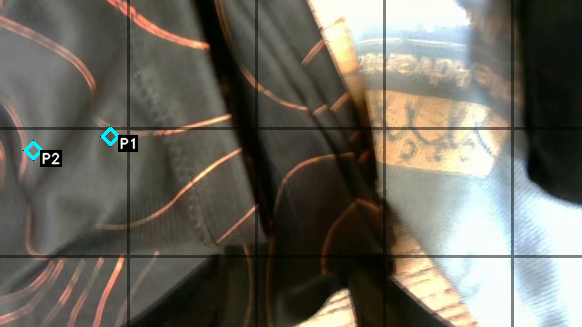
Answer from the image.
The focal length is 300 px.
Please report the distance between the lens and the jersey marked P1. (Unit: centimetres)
approx. 7.7 centimetres
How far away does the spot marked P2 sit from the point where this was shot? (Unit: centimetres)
approx. 8.1 centimetres
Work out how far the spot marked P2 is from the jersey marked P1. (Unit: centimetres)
approx. 2.4 centimetres
